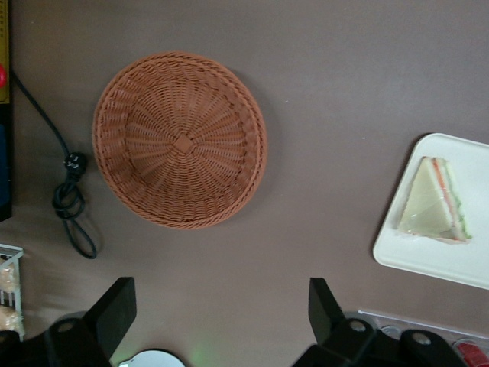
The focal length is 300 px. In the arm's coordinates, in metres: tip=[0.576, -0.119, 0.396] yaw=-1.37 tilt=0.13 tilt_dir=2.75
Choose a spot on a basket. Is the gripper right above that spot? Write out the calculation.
Basket: pixel (180, 134)
Spot straight below the gripper: (252, 162)
Error right in the picture: about -0.127 m
Error up in the picture: about 0.045 m
Picture right, in the arm's axes = (cos(yaw), sin(yaw)) = (cos(-1.37), sin(-1.37)) = (0.199, -0.980)
Picture up, in the arm's axes = (-sin(yaw), cos(yaw)) = (0.980, 0.199)
Move = error right * picture right + error up * picture up = -0.127 * (0.199, -0.980) + 0.045 * (0.980, 0.199) = (0.019, 0.133) m
New position = tip + move = (0.576, -0.119) + (0.019, 0.133) = (0.595, 0.014) m
Length of the move = sqrt(0.019^2 + 0.133^2) = 0.134 m
Lined up (within 0.02 m)? 0.134 >= 0.02, so no
